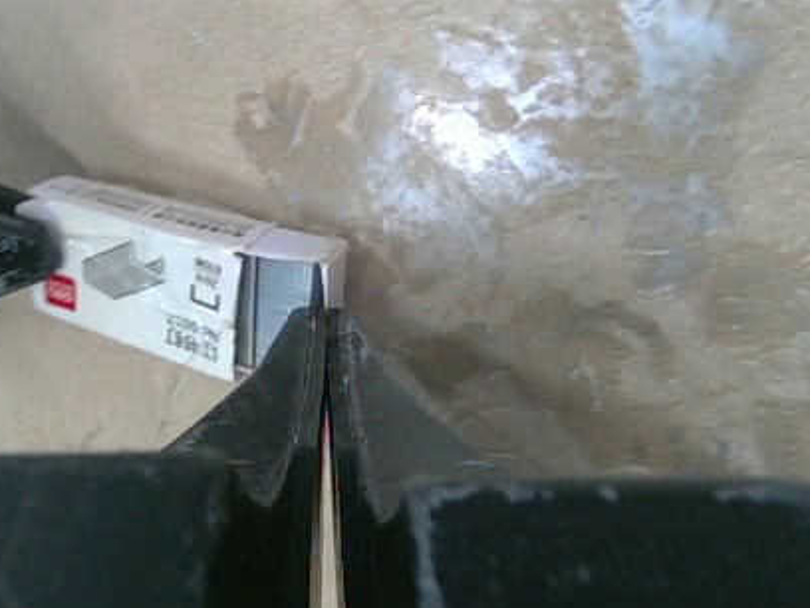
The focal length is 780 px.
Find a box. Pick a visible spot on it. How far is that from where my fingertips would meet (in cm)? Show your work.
Where the fingertips would meet: at (328, 327), depth ~ 14.9 cm
Box: at (193, 285), depth ~ 15.7 cm
Forward = object depth - fingertip depth = 15.7 - 14.9 = 0.8 cm
Right of the fingertips ~ -2.7 cm
Down from the fingertips ~ -0.7 cm
Straight-line distance = sqrt(forward**2 + right**2 + down**2) = sqrt(0.8**2 + (-2.7)**2 + (-0.7)**2) = 2.9 cm
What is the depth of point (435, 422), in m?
0.091
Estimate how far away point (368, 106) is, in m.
0.154
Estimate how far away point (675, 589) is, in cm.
3.0
